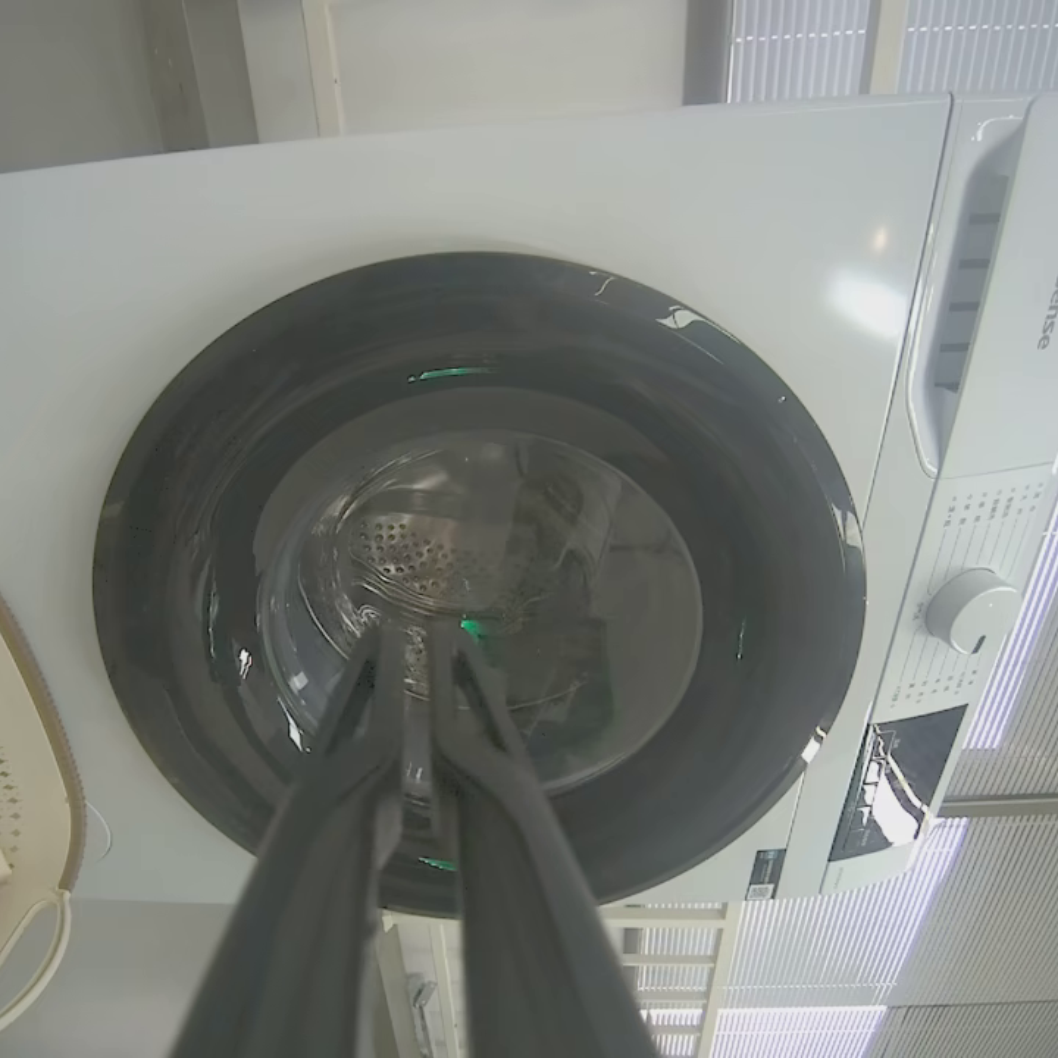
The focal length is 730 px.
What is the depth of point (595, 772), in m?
0.509
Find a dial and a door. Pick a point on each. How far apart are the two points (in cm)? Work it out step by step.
Dial: at (967, 610), depth ≈ 43.0 cm
Door: at (169, 589), depth ≈ 43.5 cm
Gap in the image plane ≈ 48.2 cm
Depth gap = 43.5 − 43.0 = 0.5 cm
Total distance = √(gap in the image plane² + depth gap²) = √(48.2² + 0.5²) = 48.2 cm
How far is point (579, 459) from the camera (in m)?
0.429
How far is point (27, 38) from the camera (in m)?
0.710
